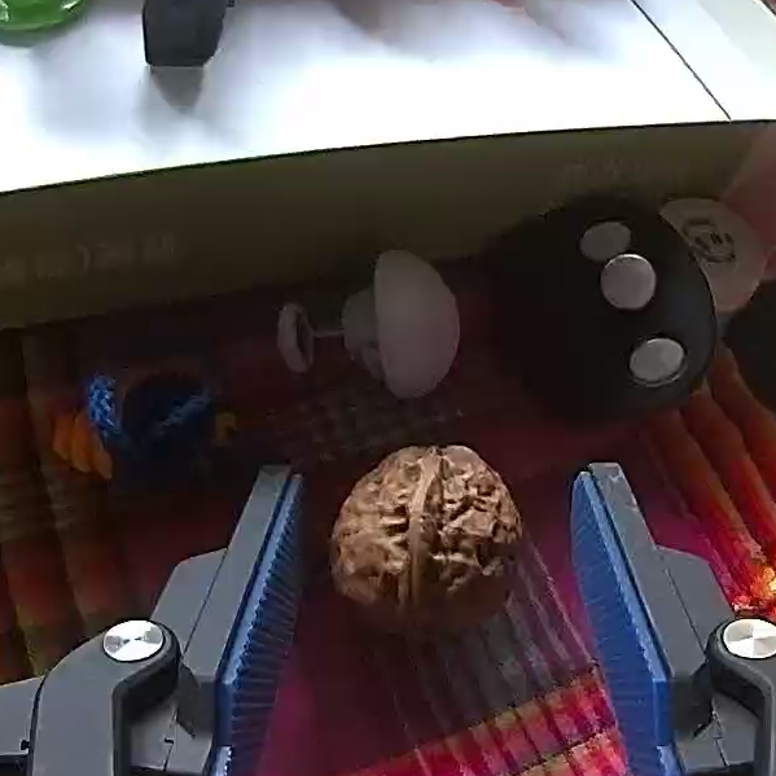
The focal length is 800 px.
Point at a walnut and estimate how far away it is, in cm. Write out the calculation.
Pixel: (428, 534)
Edges: (336, 517), (514, 558)
Apparent size = sqrt((514 - 336)^2 + (558 - 517)^2) = 183 px
True size ≈ 2.6 cm
Distance = focal length * true size / apparent size = 800 * 2.6 / 183 = 11.4 cm
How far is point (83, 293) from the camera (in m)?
0.131
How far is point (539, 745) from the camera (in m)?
0.111
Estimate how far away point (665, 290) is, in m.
0.145
